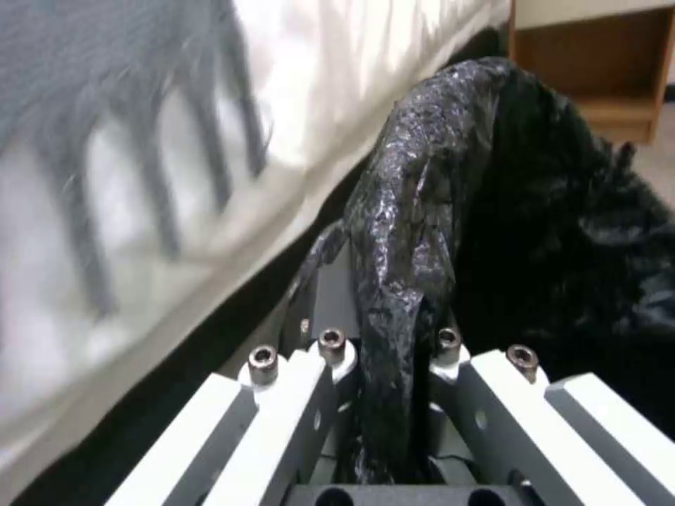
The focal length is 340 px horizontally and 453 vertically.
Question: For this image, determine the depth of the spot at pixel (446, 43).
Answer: 70.5 cm

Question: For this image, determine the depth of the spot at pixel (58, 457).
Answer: 23.8 cm

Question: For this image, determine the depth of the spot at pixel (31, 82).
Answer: 19.2 cm

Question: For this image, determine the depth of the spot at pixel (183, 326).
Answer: 29.3 cm

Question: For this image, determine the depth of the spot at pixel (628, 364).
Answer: 19.8 cm

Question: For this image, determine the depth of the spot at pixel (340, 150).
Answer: 44.8 cm

